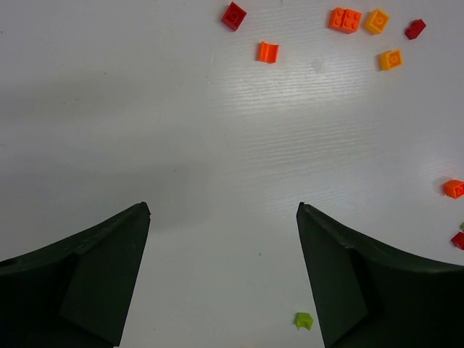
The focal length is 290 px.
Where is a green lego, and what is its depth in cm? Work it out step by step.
Position in the image: (303, 320)
Endpoints: (293, 320), (313, 321)
Size in pixels = √((313 - 293)² + (321 - 320)²) = 20 px
Actual size ≈ 2.3 cm
Depth = focal length × actual size / size in pixels = 290 × 2.3 / 20 = 33.4 cm
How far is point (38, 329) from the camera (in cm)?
6.8
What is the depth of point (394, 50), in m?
0.28
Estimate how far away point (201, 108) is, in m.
0.27
